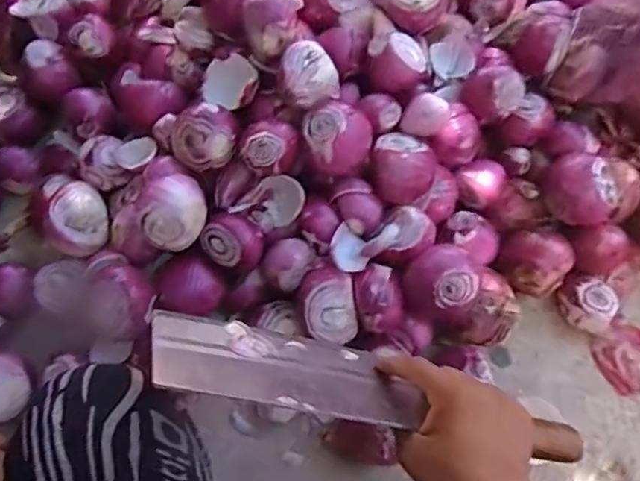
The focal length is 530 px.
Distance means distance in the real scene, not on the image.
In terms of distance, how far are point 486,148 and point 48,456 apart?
723 mm

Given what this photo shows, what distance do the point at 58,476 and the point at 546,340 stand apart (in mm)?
714

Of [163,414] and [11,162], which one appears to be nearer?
[163,414]

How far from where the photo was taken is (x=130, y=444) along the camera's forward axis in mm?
315

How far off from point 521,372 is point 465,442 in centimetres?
49.5

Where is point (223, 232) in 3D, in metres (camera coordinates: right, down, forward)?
(-0.125, -0.011, 0.676)

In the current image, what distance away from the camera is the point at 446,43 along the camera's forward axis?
0.814 m

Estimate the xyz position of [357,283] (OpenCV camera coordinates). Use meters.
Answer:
(0.045, 0.054, 0.678)

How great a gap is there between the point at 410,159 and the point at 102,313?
1.410 feet

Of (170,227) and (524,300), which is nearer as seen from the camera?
(170,227)

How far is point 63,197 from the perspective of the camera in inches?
26.60

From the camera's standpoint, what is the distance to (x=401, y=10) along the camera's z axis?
763mm

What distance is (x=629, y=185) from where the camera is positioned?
82.4 cm

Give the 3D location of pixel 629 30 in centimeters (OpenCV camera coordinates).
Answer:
(45.3, -31.0, 82.6)

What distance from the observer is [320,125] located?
0.679 metres

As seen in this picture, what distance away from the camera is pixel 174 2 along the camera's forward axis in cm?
85.9

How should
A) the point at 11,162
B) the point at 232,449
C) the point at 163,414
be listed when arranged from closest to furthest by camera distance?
the point at 163,414
the point at 232,449
the point at 11,162

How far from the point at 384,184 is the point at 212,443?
15.78 inches

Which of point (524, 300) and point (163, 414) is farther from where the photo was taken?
point (524, 300)

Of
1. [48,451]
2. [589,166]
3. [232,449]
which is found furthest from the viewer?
[589,166]

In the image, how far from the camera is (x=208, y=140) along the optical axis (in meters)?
0.669

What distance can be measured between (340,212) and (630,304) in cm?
49.3

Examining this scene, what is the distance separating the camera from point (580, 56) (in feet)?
2.855
